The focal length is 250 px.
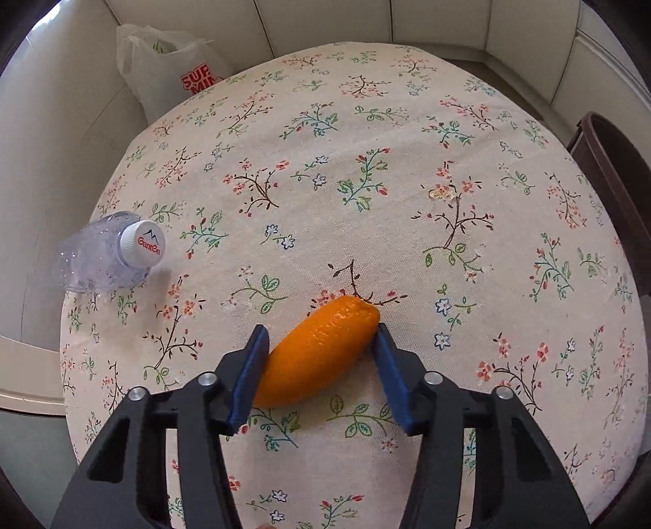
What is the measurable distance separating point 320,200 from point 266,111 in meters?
0.131

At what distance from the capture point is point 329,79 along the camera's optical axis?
210 mm

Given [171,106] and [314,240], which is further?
[171,106]

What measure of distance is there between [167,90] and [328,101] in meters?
0.553

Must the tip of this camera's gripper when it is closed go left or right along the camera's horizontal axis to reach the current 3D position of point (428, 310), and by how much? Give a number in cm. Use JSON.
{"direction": "right", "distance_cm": 5.7}

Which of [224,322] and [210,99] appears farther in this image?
[210,99]

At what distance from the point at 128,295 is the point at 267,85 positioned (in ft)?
0.861

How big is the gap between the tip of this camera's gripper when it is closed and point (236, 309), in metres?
0.052

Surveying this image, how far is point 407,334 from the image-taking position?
120 mm

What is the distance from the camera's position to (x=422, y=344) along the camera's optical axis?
11.7cm

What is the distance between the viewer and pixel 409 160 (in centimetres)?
15.5

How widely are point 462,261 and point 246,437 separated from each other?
0.519 feet

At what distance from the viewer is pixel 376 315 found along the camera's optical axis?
0.370 ft

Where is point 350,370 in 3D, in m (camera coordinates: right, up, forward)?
(0.015, -0.051, 0.120)

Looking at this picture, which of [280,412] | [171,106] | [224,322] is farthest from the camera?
[171,106]

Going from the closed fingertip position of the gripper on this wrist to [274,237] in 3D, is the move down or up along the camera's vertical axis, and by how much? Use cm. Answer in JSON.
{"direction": "up", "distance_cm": 5.5}

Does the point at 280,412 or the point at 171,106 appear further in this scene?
the point at 171,106

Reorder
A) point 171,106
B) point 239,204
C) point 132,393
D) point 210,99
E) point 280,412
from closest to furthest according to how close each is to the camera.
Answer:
point 132,393, point 280,412, point 239,204, point 210,99, point 171,106

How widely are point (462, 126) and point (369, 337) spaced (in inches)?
7.29

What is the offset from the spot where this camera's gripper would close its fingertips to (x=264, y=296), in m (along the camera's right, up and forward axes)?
(-0.032, 0.019, 0.010)

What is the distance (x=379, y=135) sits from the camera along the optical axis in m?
0.167

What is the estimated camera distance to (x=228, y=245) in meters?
0.157

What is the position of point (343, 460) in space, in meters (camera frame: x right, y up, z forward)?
(0.012, -0.100, 0.102)

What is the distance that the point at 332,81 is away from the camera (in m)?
0.208

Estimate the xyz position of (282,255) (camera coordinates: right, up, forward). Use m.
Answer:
(-0.023, 0.008, 0.147)

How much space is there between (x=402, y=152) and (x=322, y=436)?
0.185m

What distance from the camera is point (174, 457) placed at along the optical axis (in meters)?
0.112
